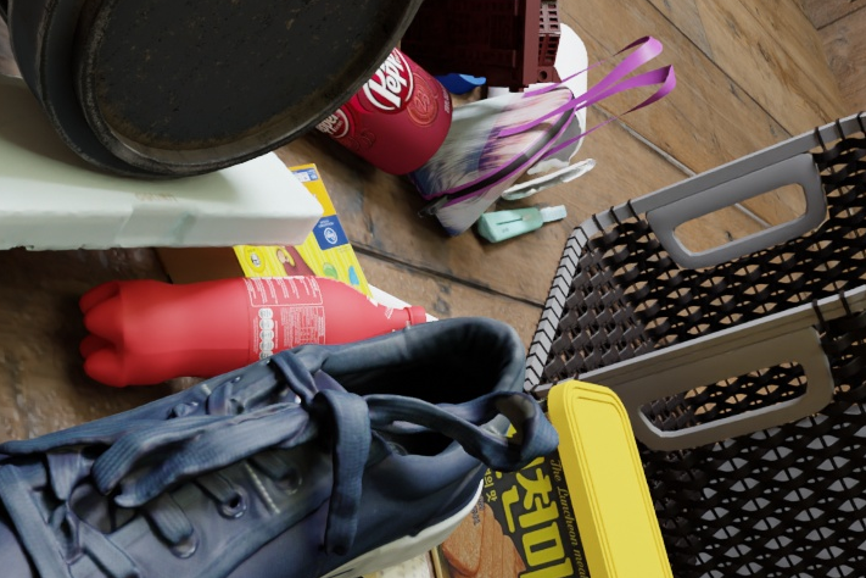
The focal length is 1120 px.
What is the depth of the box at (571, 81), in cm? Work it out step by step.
Endpoints: (560, 24), (580, 176)
Actual size ≈ 11.4 cm
Size in pixels = sqrt((580 - 560)^2 + (176 - 24)^2) = 153 px
Distance = focal length * actual size / size in pixels = 1120 * 11.4 / 153 = 83.5 cm
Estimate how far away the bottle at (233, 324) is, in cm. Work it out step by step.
Endpoints: (84, 326), (430, 319)
Actual size ≈ 14.2 cm
Size in pixels = sqrt((430 - 84)^2 + (326 - 319)^2) = 346 px
Distance = focal length * actual size / size in pixels = 1120 * 14.2 / 346 = 46.0 cm
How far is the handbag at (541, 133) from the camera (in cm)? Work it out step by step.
Endpoints: (421, 197), (655, 38)
Actual size ≈ 17.9 cm
Size in pixels = sqrt((655 - 421)^2 + (197 - 38)^2) = 283 px
Distance = focal length * actual size / size in pixels = 1120 * 17.9 / 283 = 70.8 cm
